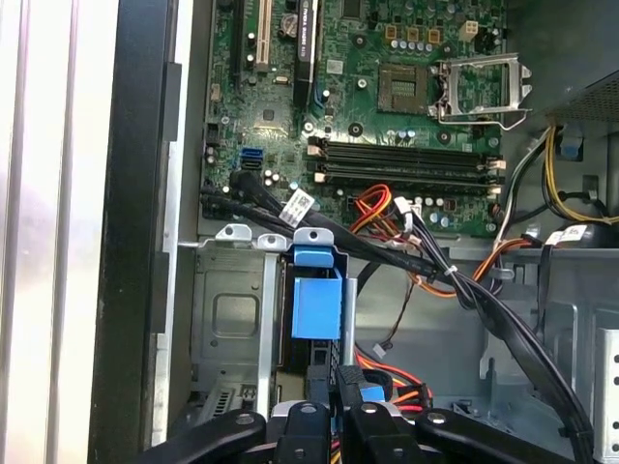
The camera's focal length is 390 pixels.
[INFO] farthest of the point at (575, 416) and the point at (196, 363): The point at (196, 363).
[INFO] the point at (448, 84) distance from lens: 12 in.
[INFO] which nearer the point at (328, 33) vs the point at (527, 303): The point at (527, 303).
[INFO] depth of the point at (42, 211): 12 in.
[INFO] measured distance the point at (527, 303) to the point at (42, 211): 15 in.
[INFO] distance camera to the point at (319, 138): 12 in.
